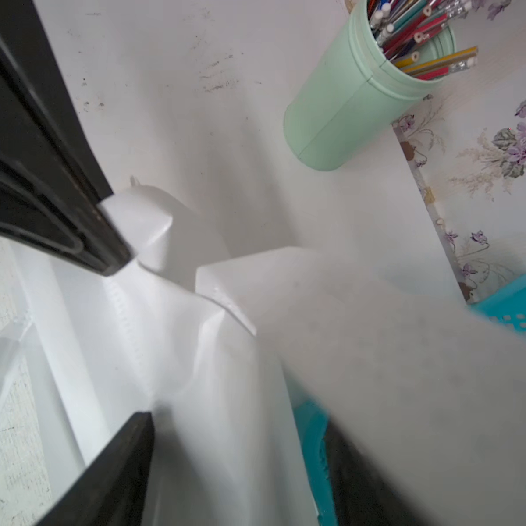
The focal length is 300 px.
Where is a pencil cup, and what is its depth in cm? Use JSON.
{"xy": [357, 92], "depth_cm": 28.0}
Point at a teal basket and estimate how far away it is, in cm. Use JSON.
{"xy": [523, 305], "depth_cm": 35.3}
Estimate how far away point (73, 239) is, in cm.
9.1
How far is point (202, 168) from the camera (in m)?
0.345
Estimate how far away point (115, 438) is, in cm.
8.2
